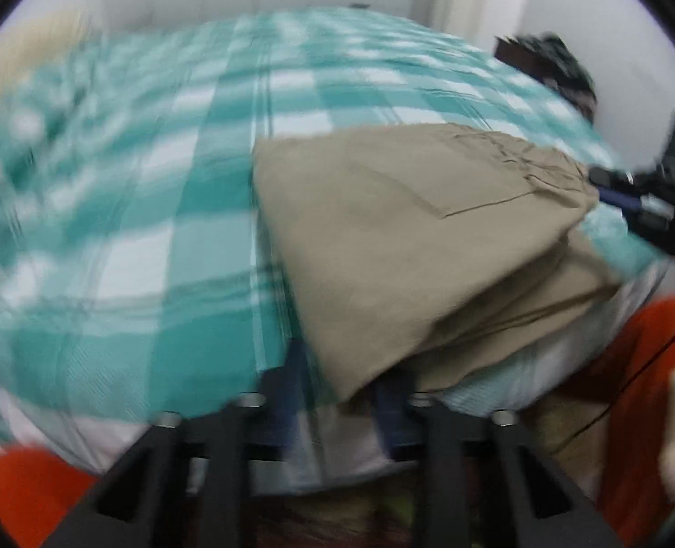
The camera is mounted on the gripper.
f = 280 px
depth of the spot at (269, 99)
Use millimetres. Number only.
350
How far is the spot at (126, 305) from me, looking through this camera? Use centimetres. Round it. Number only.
16
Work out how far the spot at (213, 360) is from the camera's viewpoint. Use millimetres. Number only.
143
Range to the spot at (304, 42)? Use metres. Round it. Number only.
0.56
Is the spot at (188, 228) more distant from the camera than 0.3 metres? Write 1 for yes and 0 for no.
0
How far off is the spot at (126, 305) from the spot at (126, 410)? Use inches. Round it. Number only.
3
